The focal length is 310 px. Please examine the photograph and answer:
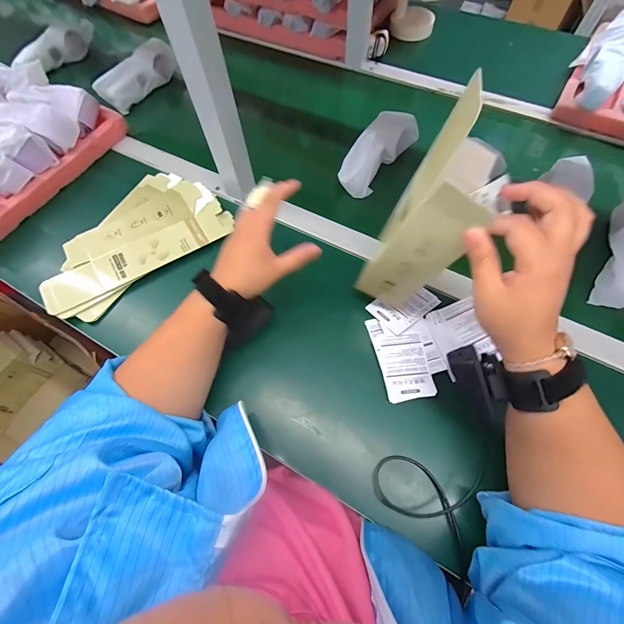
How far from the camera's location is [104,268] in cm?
45.3

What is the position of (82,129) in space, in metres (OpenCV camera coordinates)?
(-0.411, -0.326, 0.553)

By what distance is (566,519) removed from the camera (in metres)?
0.246

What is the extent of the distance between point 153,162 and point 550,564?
75.7cm

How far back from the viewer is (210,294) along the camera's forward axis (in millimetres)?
336

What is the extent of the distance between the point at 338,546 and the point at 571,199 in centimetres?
32.3

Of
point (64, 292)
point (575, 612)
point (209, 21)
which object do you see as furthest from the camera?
point (64, 292)

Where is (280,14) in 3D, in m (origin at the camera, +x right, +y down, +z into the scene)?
(-0.071, -0.669, 0.695)

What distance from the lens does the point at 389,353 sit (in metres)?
0.395

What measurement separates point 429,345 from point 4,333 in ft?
3.822

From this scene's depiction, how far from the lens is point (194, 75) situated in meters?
0.355

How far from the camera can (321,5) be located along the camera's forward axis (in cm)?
62.0

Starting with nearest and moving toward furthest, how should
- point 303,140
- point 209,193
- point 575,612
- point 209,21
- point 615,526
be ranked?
point 575,612, point 615,526, point 209,21, point 209,193, point 303,140

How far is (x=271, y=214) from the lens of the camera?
1.078 ft

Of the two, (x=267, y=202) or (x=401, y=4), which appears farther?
(x=401, y=4)

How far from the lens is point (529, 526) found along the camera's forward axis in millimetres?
265

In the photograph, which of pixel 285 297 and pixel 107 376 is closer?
pixel 107 376

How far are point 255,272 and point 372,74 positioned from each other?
63.0cm

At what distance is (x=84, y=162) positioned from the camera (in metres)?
0.558

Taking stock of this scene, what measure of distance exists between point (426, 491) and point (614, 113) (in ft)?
2.351

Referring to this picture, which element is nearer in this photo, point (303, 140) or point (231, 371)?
point (231, 371)

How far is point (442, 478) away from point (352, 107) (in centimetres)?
79.2

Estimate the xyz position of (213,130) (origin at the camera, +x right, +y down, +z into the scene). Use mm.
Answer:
(-132, -243, 414)
